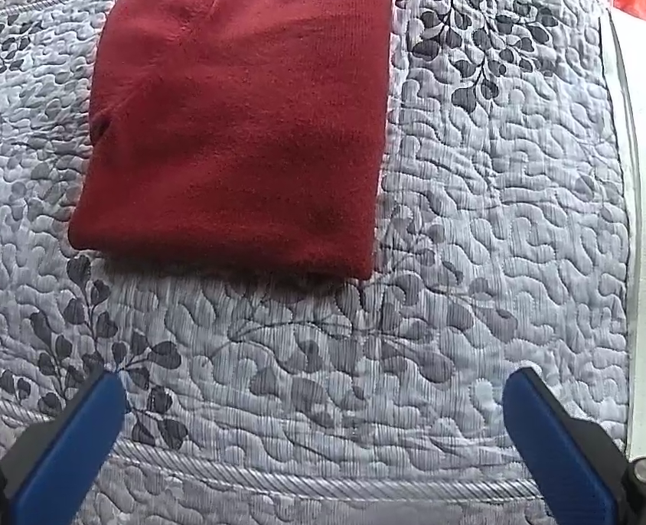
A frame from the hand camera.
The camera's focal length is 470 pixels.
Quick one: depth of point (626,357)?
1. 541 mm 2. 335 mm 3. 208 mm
2.
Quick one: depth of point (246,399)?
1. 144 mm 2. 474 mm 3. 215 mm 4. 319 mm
4.
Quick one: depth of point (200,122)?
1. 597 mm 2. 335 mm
2.
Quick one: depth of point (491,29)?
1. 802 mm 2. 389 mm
2.
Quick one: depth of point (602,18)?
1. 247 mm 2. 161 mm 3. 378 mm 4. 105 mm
3.
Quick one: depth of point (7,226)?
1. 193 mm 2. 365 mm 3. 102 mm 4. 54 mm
2.
